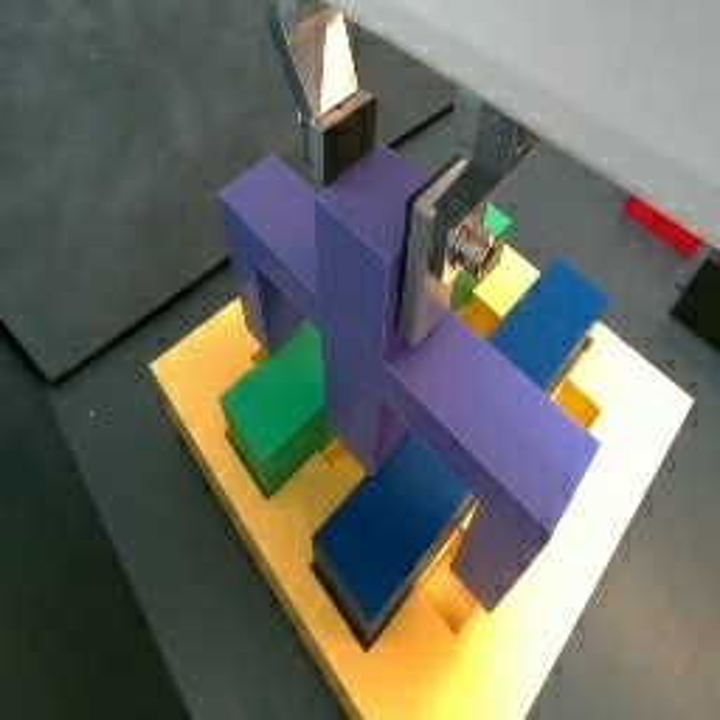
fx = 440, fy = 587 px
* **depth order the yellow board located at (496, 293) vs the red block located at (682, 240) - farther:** The red block.
